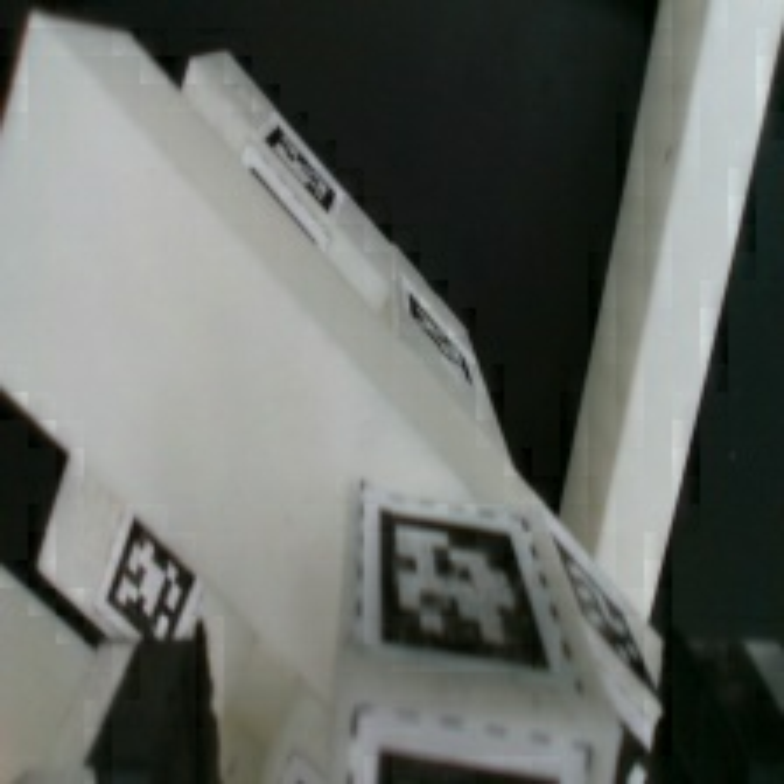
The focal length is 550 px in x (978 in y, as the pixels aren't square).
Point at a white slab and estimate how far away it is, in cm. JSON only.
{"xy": [712, 64], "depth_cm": 14.2}
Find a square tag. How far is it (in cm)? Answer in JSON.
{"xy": [148, 593], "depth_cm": 16.4}
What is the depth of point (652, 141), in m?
0.16
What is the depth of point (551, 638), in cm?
6.6
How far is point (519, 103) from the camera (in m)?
0.17
